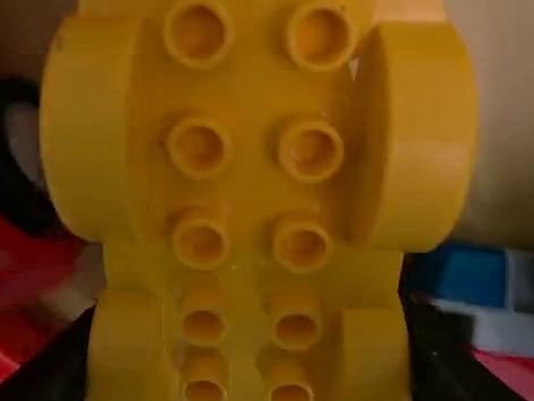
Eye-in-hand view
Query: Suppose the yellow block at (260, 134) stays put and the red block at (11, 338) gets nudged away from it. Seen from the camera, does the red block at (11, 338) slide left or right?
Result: left
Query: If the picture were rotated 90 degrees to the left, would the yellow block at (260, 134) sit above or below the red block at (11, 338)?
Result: above
